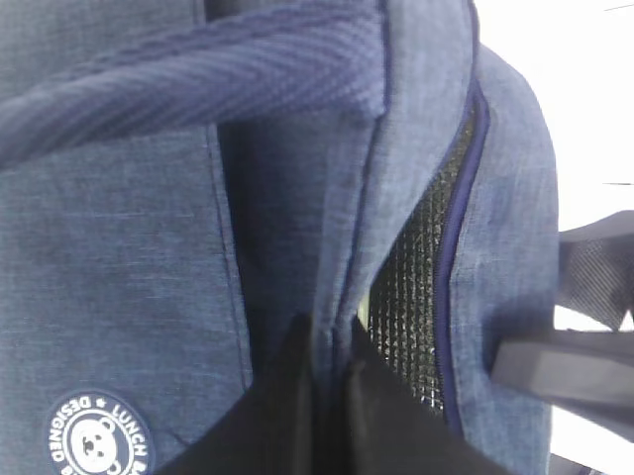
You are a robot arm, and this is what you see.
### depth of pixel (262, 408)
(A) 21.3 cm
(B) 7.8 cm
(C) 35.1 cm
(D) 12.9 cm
(B)

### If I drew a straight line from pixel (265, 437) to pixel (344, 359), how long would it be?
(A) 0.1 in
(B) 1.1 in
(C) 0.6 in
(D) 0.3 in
(B)

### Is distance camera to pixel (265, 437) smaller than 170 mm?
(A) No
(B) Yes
(B)

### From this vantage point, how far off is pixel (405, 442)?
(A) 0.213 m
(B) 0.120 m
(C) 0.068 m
(C)

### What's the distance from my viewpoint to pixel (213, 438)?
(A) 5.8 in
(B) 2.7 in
(B)

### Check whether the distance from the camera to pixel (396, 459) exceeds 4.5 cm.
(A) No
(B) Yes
(B)

